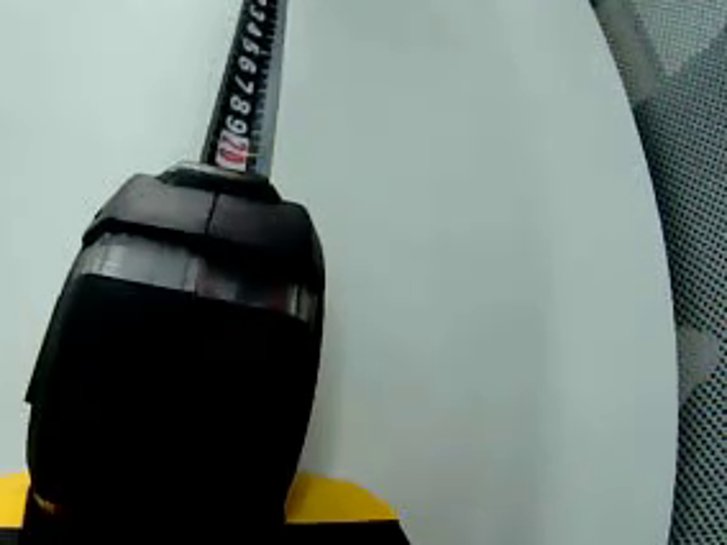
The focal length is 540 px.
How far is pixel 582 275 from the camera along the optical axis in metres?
0.216

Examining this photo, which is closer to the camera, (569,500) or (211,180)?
(211,180)

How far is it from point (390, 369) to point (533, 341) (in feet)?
0.197

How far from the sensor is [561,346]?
0.200 meters

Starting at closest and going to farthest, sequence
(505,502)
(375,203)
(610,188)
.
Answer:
1. (505,502)
2. (375,203)
3. (610,188)

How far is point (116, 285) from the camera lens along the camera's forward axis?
0.066m

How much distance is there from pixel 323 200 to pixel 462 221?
0.055m

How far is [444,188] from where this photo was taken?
0.684 feet

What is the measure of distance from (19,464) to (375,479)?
0.108 m

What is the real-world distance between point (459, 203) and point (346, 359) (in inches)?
3.03

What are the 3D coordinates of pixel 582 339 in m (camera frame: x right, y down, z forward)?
(0.090, 0.027, 0.205)

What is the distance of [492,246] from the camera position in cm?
20.6

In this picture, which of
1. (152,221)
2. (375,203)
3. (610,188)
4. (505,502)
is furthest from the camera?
(610,188)

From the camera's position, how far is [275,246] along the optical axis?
0.078m

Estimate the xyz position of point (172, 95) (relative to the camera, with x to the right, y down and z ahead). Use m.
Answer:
(-0.070, -0.067, 0.188)

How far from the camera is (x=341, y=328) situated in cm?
17.5

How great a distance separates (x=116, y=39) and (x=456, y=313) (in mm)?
172

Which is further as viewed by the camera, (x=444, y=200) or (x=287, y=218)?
(x=444, y=200)

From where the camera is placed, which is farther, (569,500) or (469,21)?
(469,21)

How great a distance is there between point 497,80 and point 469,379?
0.141 metres

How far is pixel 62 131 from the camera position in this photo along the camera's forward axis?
169mm

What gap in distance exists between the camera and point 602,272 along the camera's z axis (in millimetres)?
220

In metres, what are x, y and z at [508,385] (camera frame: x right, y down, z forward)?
(0.054, 0.040, 0.187)
